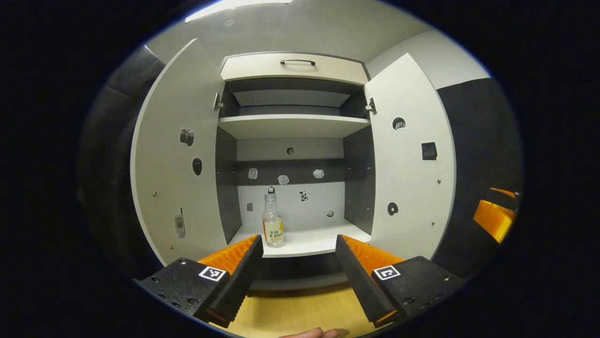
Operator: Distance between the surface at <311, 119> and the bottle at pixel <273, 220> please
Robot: 36.5 cm
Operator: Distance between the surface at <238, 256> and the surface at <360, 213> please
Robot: 51.5 cm
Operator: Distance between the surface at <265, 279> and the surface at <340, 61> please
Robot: 96.4 cm
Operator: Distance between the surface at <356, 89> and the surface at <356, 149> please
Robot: 25.8 cm
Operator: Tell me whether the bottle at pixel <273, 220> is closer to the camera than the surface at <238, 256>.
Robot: No
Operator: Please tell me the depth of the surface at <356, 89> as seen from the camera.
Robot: 43.0 cm
